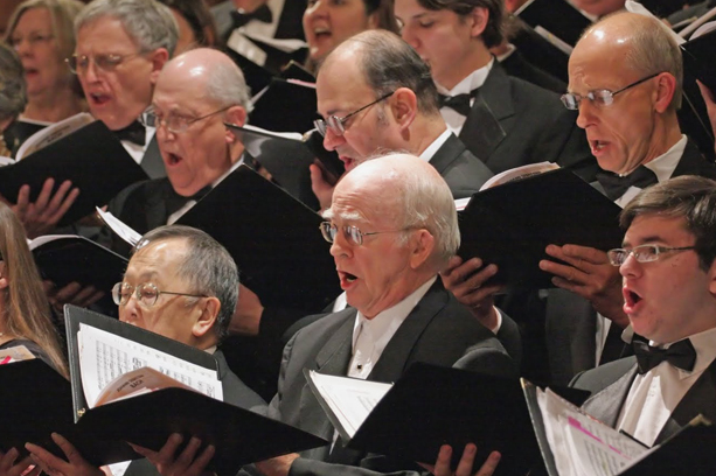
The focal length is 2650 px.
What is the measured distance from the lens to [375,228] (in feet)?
21.3

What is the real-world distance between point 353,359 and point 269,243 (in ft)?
3.91

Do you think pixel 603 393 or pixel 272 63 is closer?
pixel 603 393

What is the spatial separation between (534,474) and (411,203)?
1.02 metres

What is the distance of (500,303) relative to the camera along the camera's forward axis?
7.76 m

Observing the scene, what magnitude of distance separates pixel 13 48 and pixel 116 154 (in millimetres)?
2931

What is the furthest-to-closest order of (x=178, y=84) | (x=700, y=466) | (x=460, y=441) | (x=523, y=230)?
(x=178, y=84) → (x=523, y=230) → (x=460, y=441) → (x=700, y=466)

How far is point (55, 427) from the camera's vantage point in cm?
613

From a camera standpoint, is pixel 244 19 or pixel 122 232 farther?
pixel 244 19

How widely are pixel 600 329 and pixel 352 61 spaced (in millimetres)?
1296

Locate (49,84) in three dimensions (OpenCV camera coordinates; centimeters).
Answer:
(-137, -68, 1173)

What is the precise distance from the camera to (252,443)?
18.6ft

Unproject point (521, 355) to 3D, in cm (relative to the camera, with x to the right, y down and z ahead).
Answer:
(45, 32, 721)

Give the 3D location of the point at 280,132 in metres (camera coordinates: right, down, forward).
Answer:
(-0.28, -0.38, 9.52)

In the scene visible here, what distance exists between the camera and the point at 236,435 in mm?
5616

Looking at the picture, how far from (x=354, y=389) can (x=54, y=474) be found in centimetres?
96

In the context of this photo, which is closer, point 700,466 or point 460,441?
point 700,466

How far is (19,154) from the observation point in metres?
9.51

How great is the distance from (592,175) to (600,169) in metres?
0.05

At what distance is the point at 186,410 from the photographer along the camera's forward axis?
5.42m

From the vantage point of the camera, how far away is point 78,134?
870cm

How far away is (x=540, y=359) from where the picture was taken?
7.39m

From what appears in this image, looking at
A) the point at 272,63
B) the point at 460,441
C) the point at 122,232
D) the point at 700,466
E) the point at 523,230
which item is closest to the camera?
the point at 700,466
